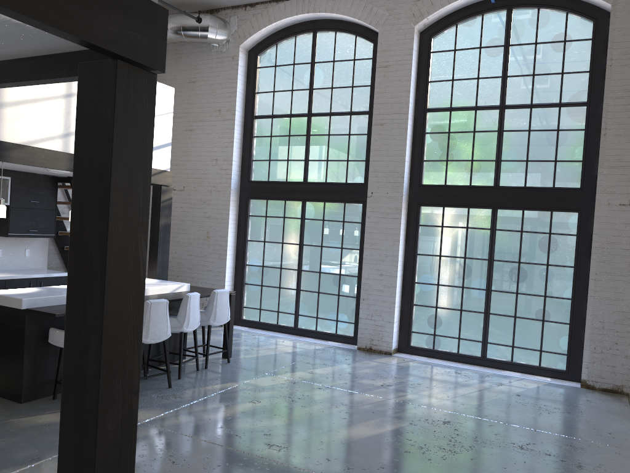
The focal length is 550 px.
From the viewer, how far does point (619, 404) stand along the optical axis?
6161 millimetres

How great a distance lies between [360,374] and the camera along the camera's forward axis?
673cm

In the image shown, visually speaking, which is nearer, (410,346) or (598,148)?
(598,148)

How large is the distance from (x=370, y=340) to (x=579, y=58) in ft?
15.6

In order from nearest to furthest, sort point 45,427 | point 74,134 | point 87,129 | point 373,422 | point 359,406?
point 87,129, point 45,427, point 373,422, point 359,406, point 74,134

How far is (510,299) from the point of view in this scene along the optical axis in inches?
295

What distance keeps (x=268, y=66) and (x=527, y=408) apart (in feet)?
21.8

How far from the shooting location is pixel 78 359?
62.9 inches

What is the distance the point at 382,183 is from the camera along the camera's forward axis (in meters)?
8.01

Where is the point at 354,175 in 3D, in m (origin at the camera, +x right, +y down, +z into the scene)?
(0.61, -1.08, 8.56)

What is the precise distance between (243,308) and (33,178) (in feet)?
12.6

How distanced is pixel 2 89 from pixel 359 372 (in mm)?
4951

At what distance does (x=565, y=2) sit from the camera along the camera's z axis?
7.15 metres

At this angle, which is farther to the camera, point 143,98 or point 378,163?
point 378,163

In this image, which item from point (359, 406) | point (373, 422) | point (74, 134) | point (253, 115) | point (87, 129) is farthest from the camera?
point (253, 115)

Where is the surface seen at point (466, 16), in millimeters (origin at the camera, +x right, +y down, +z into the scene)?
(2138, -3233, 7723)

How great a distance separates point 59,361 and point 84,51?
13.5 ft

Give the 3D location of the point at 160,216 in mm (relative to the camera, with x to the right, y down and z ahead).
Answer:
(-2026, -374, 7171)

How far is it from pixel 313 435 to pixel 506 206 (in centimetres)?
442

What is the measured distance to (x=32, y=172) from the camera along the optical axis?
25.1ft

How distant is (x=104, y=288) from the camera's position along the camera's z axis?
1.55m

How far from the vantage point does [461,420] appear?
5.27 meters

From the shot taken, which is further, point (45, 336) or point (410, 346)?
point (410, 346)
